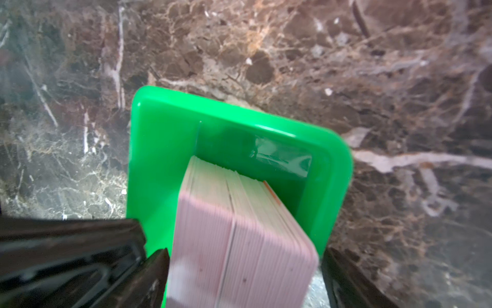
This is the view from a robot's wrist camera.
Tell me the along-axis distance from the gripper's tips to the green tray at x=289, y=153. 25 millimeters
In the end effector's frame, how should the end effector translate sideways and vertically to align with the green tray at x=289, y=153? 25 millimeters right, then 47 millimeters up
